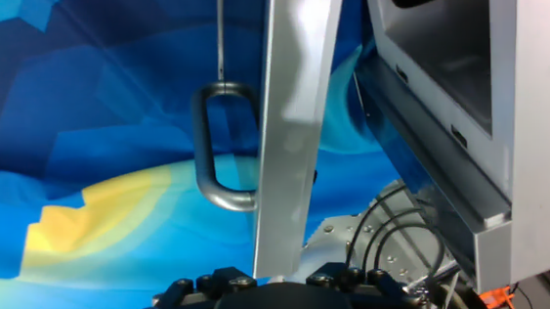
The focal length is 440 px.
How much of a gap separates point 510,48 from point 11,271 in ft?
2.02

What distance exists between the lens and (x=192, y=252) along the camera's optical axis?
61.7cm

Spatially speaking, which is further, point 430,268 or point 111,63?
point 430,268

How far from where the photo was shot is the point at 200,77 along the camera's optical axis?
467 millimetres

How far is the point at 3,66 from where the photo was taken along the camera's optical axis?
42.8 centimetres

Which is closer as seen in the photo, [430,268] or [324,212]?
[324,212]

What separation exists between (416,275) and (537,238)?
500 mm

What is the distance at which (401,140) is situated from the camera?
0.38m

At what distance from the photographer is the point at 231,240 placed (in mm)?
610

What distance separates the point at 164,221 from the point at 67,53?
0.24 metres

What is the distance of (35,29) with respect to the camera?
41.4 cm

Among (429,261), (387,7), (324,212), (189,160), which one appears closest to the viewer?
(387,7)

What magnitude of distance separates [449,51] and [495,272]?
0.571 ft

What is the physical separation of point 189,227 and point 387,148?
0.942 feet

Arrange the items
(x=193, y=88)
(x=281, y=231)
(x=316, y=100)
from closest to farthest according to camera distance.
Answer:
1. (x=316, y=100)
2. (x=281, y=231)
3. (x=193, y=88)

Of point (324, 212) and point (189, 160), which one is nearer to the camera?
point (189, 160)

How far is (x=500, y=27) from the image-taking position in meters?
0.21

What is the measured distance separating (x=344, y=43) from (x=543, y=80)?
0.26 m

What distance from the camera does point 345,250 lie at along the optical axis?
652mm

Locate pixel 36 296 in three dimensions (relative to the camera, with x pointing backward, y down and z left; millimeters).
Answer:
(-615, 195, 328)

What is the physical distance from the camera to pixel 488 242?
28.8 centimetres

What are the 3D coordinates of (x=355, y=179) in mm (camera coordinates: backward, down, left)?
(-580, 33, -106)

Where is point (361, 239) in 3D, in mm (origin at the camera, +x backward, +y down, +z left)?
(-658, 127, -131)
